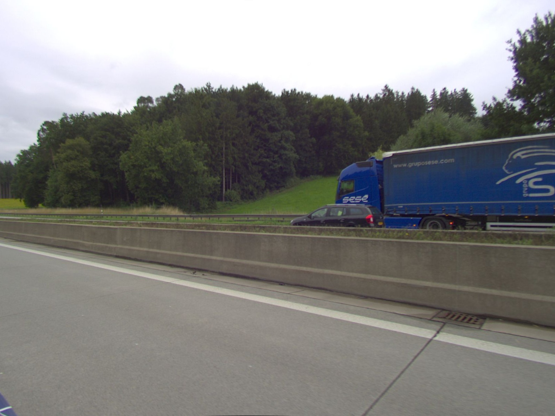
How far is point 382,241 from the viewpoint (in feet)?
19.6

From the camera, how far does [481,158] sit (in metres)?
15.4

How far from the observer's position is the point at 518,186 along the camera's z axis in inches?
578

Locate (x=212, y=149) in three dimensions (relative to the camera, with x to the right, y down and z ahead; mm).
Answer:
(-14243, -12353, 74110)

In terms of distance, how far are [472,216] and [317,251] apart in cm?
1233

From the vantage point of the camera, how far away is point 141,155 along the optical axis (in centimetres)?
5214

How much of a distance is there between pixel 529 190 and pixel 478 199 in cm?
172

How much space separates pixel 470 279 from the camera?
205 inches

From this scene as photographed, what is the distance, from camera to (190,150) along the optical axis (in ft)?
195

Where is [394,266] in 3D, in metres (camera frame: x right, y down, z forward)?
(1.90, 0.93, 5.82)

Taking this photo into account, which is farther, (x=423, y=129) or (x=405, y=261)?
(x=423, y=129)

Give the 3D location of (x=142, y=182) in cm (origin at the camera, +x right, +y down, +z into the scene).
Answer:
(-2110, -387, 5223)

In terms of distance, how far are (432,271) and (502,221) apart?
11969 millimetres

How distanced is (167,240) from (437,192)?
492 inches

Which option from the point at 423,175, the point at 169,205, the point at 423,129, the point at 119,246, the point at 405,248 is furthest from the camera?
the point at 169,205

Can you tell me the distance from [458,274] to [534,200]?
1184cm

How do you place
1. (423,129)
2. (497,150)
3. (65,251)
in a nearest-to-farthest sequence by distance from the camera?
(65,251)
(497,150)
(423,129)

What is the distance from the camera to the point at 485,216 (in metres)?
15.4

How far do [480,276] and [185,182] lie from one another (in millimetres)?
54997

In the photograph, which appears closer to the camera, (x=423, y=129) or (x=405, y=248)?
(x=405, y=248)

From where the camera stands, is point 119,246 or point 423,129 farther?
point 423,129

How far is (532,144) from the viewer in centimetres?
1440

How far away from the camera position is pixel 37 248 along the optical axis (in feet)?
44.5
